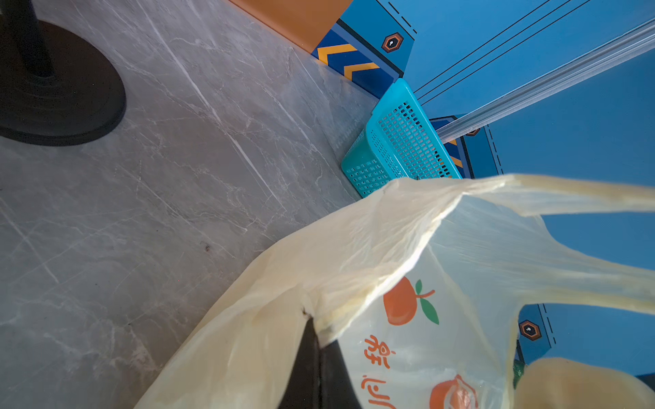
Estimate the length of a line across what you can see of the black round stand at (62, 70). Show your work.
Physical size ~ 11.3 cm
Edges: (62, 28), (62, 145)
Apparent size = 145 - 28 = 117 px
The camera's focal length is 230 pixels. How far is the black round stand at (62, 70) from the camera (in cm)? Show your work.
Depth = focal length * physical size / apparent size = 230 * 11.3 / 117 = 22.2 cm
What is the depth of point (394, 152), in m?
0.601
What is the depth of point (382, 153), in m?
0.569
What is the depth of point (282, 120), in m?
0.396
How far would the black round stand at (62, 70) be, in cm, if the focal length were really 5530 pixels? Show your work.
Depth = focal length * physical size / apparent size = 5530 * 11.3 / 117 = 534.1 cm
